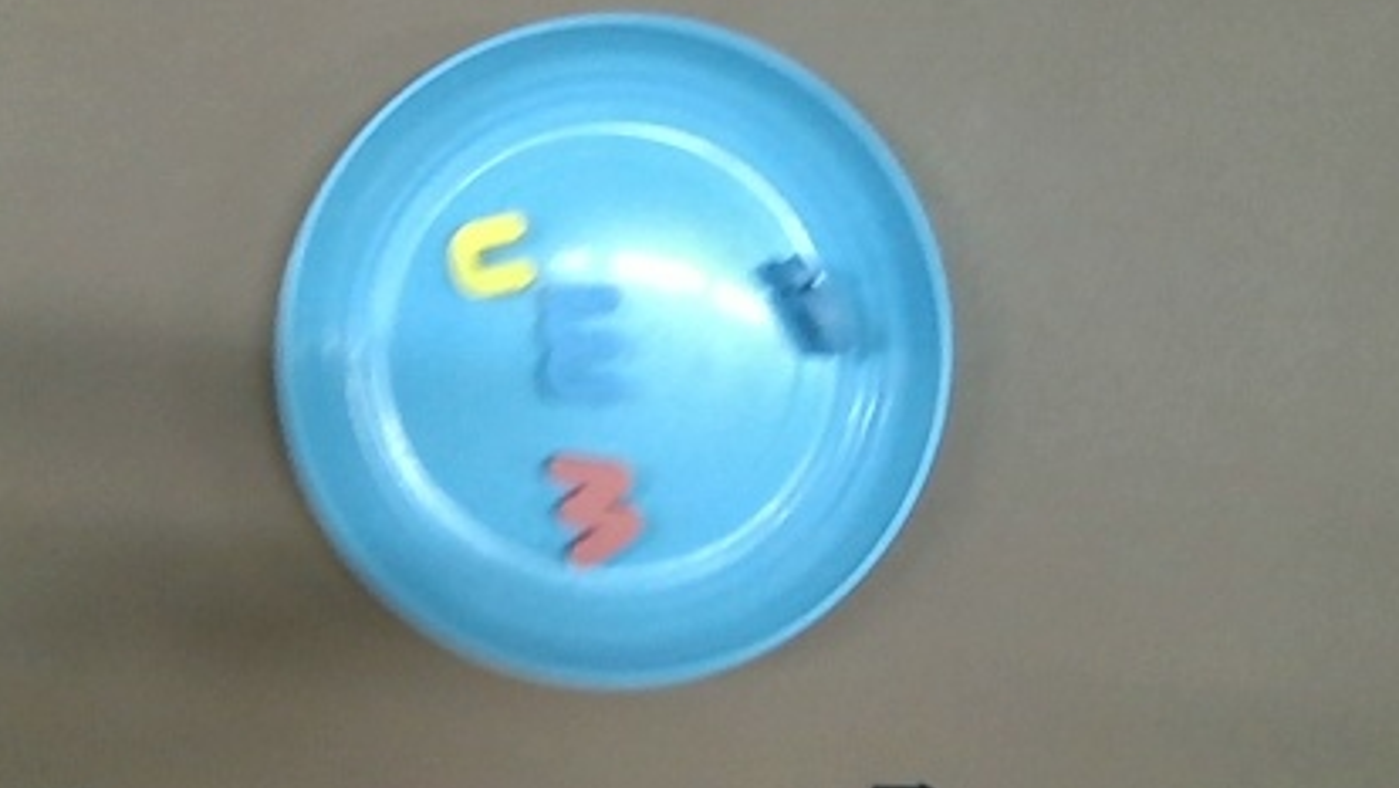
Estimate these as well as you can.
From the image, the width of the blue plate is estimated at 20 cm.
